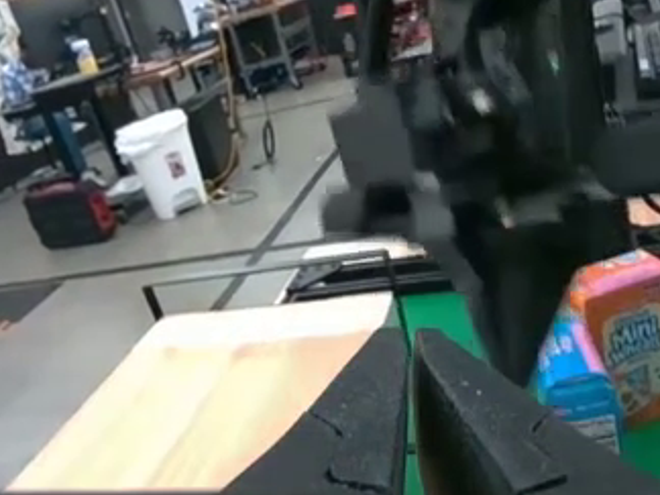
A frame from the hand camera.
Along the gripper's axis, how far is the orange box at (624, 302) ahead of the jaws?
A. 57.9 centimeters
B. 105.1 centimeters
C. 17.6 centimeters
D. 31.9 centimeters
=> D
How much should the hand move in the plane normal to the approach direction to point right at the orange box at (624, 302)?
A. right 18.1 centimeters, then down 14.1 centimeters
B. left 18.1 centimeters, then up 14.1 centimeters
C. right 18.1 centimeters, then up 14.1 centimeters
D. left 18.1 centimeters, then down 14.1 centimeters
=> A
